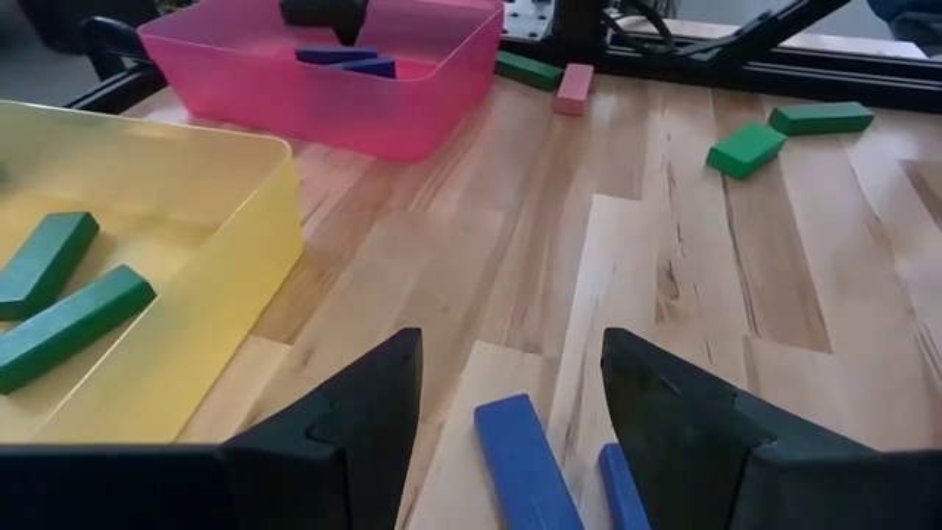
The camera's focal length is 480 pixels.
After turning the printed photo 360 degrees, which side of the green block at pixel (x=56, y=333) is the pink block at pixel (x=577, y=78) on, left or right? right
Which side of the photo, top or bottom, should a crop start from so that the pink block at pixel (x=577, y=78) disappears before the green block at pixel (x=56, y=333)? top
If the arm adds an item to the right end of the row formed by the blue block at pixel (x=537, y=505) and the green block at pixel (x=56, y=333), which one does it go next to, the green block at pixel (x=56, y=333) or the blue block at pixel (x=537, y=505)? the blue block
For the part of the yellow tray at pixel (x=184, y=189) to be kept by the crop, which half of the frame should be trimmed off, right or left? right
Which of the pink block at pixel (x=577, y=78) or the blue block at pixel (x=537, y=505) sits with a smaller gap to the image's lower border? the blue block
